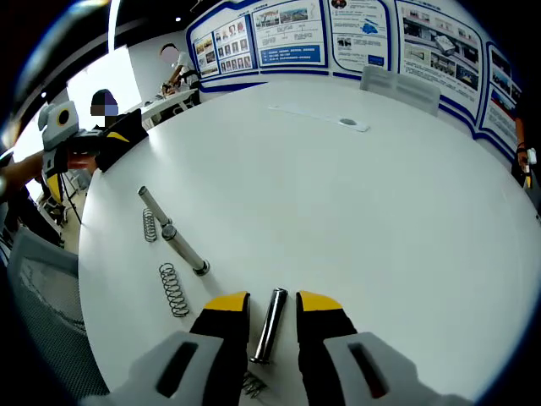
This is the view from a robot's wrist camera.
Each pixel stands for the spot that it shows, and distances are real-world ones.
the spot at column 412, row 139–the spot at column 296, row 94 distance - 17.9 in
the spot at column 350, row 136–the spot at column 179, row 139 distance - 15.4 in
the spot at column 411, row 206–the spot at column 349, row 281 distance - 5.0 in
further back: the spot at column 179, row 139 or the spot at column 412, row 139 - the spot at column 179, row 139
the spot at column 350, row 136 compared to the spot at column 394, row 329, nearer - the spot at column 394, row 329
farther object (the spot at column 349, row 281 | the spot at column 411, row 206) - the spot at column 411, row 206
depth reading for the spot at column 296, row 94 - 22.2 in
